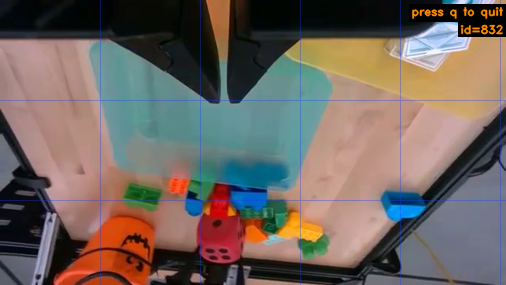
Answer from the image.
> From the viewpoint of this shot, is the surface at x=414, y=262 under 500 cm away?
yep
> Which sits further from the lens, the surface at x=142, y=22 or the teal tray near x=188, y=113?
teal tray near x=188, y=113
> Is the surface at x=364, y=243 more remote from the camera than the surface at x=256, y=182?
yep
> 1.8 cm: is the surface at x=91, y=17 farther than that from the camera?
yep
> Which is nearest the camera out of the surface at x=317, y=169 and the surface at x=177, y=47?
surface at x=177, y=47
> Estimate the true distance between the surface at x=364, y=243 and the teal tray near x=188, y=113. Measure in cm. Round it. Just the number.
50
